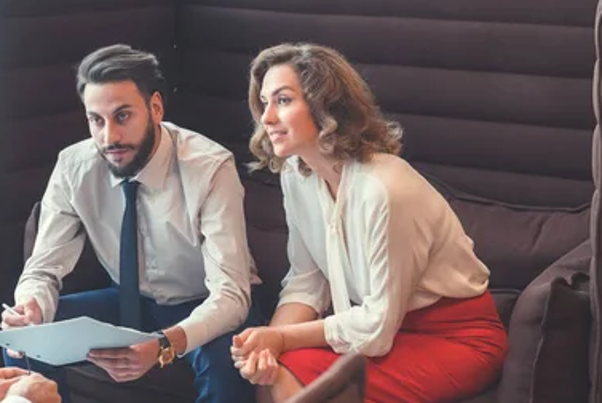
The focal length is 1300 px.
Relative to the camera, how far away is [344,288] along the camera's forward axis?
2.88 metres

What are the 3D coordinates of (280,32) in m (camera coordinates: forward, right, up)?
(3.39, -0.05, 0.44)

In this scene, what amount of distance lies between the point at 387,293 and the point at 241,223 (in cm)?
47

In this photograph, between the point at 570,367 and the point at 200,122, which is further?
the point at 200,122

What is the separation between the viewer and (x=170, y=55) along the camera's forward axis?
3.58m

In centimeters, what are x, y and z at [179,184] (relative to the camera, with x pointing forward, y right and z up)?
(305, -29, 4)

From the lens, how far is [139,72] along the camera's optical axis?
2.92 meters

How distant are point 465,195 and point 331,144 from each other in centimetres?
56

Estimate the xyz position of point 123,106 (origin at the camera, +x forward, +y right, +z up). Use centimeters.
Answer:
(290, -40, 21)

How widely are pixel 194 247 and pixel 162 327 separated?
215 mm

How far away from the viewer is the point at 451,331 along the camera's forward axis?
9.31 feet

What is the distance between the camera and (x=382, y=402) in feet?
8.98

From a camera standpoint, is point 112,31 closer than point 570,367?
No

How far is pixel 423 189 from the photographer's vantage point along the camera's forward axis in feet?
9.21

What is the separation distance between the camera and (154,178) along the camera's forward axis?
3.03m

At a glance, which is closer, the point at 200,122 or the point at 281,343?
the point at 281,343

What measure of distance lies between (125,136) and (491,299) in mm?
892

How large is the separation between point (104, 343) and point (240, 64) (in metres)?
1.11

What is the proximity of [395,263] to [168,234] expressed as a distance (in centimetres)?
62

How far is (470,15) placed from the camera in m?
3.14

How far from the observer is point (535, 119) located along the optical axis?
3.11 meters
